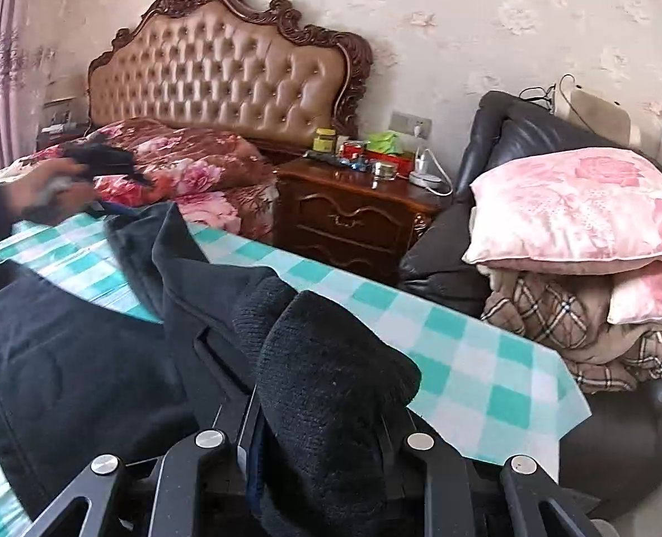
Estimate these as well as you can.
From the black pants seen at x=84, y=367 to the checked sheet seen at x=476, y=367 it is 0.469 m.
The image puts the black pants seen at x=84, y=367 at a depth of 0.303 m.
The distance from the camera to the checked sheet seen at x=476, y=367 is 0.395 m.
The depth of point x=48, y=367 is 0.289 m.
The depth gap between point x=494, y=379 and the farther point x=441, y=12 is 0.697 m.
Along the camera's viewing axis, point x=457, y=433 is 0.305 m out.
The distance from the camera to point x=518, y=348 comes out to 0.434 m.
